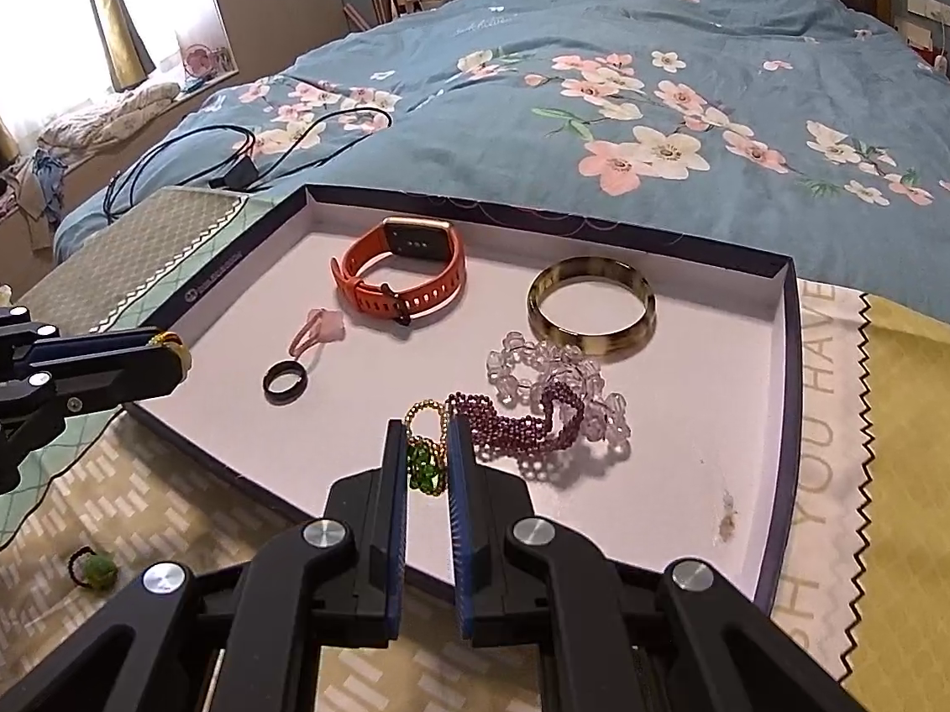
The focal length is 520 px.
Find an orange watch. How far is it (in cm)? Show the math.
Location: (431, 240)
Opposite edges: (354, 306), (454, 231)
Size in the image = sqrt((454 - 354)^2 + (306 - 231)^2) = 125 px
Real size: about 6.6 cm
Depth = focal length * real size / size in the image = 520 * 6.6 / 125 = 27.5 cm
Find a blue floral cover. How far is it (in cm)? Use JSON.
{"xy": [711, 96], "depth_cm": 61.8}
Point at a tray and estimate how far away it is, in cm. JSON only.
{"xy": [711, 392], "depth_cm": 19.0}
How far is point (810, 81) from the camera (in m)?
0.679
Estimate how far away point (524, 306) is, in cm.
25.1
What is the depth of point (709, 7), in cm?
110.9
